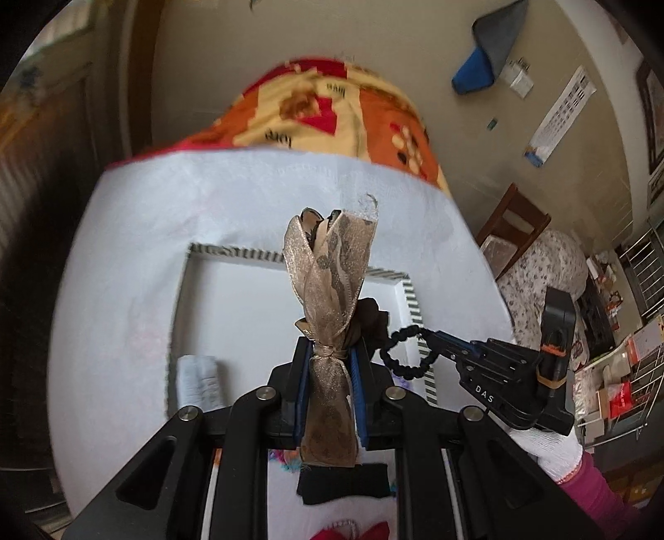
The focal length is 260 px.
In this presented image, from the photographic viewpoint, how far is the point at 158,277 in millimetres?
275

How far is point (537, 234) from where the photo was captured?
3.119ft

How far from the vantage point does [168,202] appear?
1.001 feet

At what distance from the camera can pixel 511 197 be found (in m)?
0.770

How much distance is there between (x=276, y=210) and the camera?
1.193ft

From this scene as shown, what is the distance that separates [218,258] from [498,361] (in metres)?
0.355

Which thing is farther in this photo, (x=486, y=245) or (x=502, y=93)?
(x=486, y=245)

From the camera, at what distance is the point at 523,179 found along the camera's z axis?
834 millimetres

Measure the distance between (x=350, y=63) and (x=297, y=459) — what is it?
2.499 ft

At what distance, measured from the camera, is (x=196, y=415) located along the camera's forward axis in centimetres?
6.2

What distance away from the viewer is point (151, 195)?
297 mm

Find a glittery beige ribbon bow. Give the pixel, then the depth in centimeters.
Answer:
[330, 286], 10.0 centimeters

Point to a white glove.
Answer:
(548, 450)

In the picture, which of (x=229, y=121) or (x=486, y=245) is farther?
(x=486, y=245)

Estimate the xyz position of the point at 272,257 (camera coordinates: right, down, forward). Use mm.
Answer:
(-78, -28, 330)

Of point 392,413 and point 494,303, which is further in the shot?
point 494,303

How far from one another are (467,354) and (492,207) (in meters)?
1.078

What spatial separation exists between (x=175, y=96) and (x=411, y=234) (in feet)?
2.247

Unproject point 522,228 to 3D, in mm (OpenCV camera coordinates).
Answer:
(929, -245, 982)
